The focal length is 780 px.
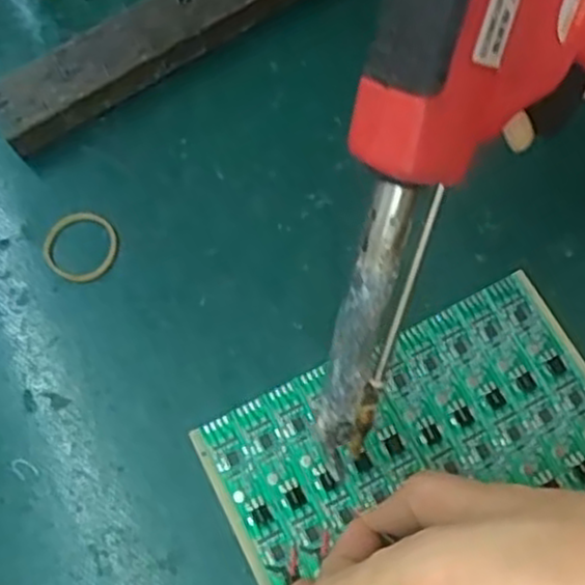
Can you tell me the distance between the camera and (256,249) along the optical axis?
317 mm

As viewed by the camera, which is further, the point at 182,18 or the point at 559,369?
the point at 182,18

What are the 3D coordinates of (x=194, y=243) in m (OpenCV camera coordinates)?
(-0.039, -0.019, 0.321)

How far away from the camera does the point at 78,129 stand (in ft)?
1.136

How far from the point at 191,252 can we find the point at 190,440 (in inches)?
3.02

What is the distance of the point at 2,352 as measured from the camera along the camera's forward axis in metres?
0.313

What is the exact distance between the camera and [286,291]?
1.017 feet

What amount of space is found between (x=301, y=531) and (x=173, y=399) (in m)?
0.070

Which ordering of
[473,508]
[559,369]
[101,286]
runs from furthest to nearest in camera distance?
1. [101,286]
2. [559,369]
3. [473,508]

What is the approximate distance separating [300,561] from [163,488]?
0.057 metres

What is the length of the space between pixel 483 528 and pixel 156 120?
0.747 ft

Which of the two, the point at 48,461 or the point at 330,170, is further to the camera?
the point at 330,170

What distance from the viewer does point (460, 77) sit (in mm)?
195

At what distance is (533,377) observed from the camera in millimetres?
284

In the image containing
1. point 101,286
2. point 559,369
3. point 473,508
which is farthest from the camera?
point 101,286

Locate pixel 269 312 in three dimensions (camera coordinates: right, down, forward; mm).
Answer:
(-8, 8, 308)

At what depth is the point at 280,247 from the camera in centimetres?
31.7

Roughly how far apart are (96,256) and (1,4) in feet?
0.471

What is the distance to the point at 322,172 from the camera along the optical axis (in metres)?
0.328

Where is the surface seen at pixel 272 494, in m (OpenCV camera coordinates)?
(-0.006, 0.073, 0.278)

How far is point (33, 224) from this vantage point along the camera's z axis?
334 mm

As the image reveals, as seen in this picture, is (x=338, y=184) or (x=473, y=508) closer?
(x=473, y=508)

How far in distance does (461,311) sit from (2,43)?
0.241m
